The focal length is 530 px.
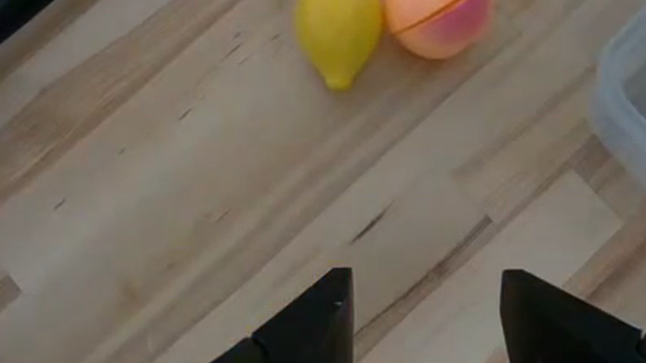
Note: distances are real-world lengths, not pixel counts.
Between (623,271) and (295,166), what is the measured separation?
181 mm

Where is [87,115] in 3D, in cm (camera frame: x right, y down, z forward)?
(-12.1, -3.4, 29.2)

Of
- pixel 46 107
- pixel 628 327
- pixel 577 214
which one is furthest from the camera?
pixel 46 107

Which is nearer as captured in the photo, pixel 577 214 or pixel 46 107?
pixel 577 214

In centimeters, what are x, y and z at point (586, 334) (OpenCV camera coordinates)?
(3.7, 2.2, 7.1)

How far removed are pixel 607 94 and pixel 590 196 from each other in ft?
0.25

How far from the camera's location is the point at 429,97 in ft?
0.92

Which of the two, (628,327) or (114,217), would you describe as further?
(114,217)

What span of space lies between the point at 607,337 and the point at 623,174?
23.4 cm

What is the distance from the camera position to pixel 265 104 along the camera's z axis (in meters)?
0.29

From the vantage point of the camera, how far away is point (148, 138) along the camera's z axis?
28.8 cm

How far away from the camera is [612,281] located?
26.1 cm

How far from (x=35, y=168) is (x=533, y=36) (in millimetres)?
271

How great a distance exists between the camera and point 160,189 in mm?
284

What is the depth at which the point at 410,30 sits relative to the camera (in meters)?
0.25

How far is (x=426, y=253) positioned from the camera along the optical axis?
0.27 m

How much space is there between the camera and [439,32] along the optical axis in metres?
0.25

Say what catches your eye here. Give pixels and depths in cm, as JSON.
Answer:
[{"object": "yellow lemon", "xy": [337, 20], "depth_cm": 25.1}]
